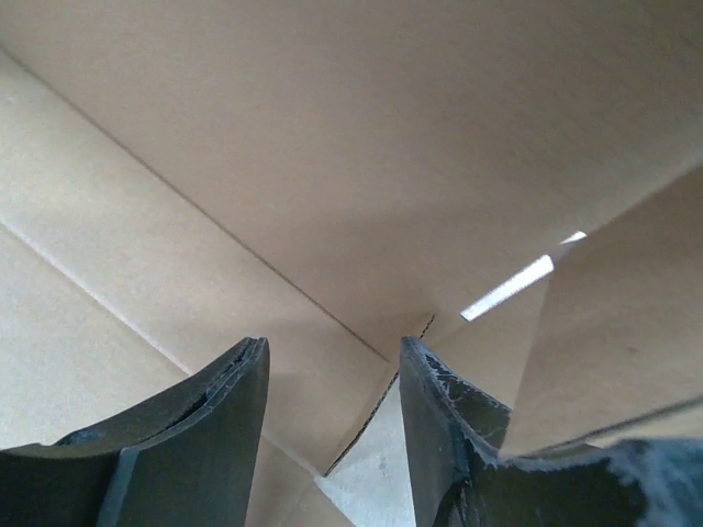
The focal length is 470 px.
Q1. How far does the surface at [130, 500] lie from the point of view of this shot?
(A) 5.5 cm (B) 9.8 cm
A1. A

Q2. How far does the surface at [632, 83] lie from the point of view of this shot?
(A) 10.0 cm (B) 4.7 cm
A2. A

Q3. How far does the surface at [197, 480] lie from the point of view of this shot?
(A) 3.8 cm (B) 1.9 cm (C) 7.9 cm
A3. C

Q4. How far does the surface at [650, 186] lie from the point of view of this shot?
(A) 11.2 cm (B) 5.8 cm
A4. A

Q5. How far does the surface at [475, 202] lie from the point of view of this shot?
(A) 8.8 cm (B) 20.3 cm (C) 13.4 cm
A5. C

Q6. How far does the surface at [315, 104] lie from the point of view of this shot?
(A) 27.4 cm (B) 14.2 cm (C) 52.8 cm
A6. B

